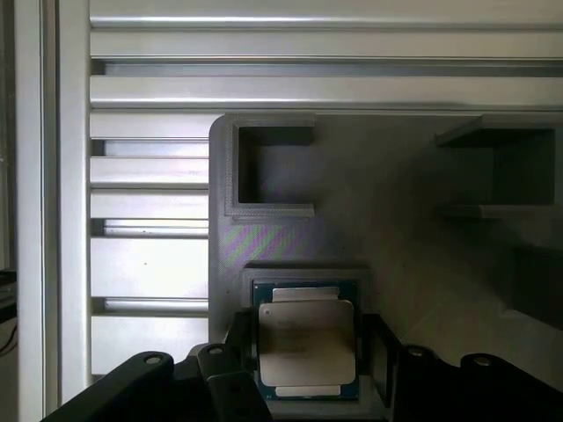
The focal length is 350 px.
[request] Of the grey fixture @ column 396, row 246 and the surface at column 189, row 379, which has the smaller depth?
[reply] the surface at column 189, row 379
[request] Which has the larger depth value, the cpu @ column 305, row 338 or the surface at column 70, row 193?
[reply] the surface at column 70, row 193
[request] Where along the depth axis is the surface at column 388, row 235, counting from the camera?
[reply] about 163 mm
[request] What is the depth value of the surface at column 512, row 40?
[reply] about 166 mm
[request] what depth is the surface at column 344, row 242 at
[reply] about 164 mm
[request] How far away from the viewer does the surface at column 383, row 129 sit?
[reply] about 162 mm
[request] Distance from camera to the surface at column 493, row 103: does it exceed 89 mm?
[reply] yes
